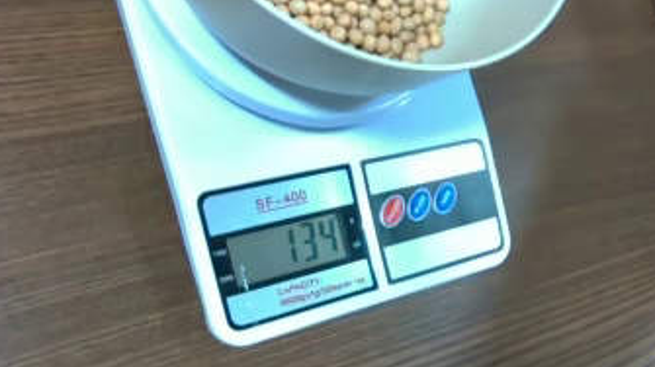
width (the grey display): 0.8 inches
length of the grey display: 1.9 inches
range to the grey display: 10.3 inches
